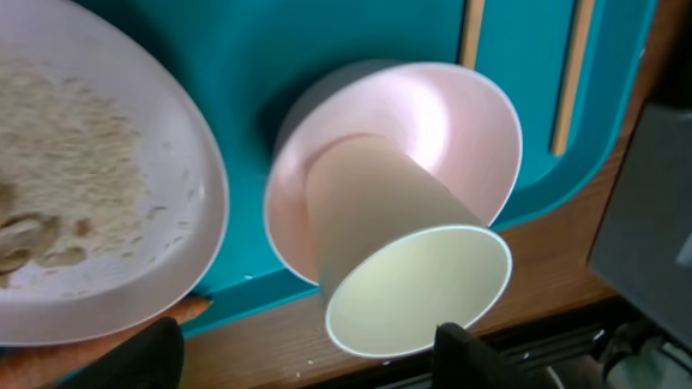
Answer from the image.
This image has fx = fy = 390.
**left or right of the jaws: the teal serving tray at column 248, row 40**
Left.

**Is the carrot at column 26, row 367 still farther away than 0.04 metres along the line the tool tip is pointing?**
Yes.

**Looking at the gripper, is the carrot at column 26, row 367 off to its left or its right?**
Left.

